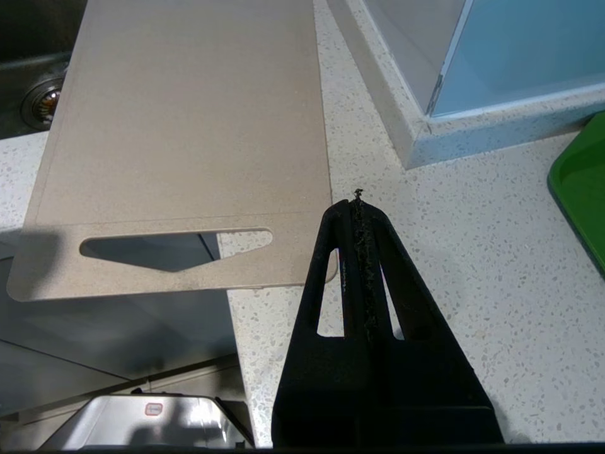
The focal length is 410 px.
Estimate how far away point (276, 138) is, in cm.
37.6
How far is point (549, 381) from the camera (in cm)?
28.2
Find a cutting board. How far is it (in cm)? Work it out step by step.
Location: (186, 152)
Edges: (45, 150), (326, 150)
Span in the image = 326 - 45 = 281 px
Real span ≈ 25.6 cm
Depth = focal length * real span / span in the image = 410 * 25.6 / 281 = 37.4 cm
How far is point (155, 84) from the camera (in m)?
0.41
